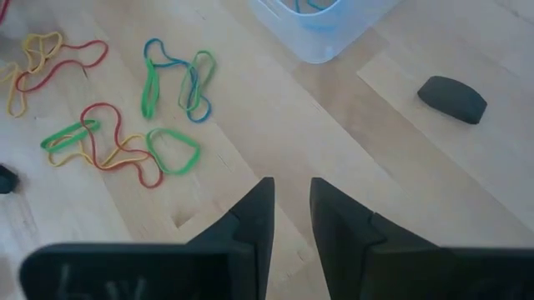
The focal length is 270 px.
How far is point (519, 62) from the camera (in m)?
0.24
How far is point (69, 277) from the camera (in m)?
0.04
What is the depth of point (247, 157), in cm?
27.1
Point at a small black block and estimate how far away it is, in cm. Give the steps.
Position in the image: (444, 92)
Endpoints: (446, 113), (460, 82)
Apparent size = sqrt((460 - 446)**2 + (113 - 82)**2) = 34 px
True size ~ 2.8 cm
Distance = focal length * true size / apparent size = 270 * 2.8 / 34 = 22.2 cm
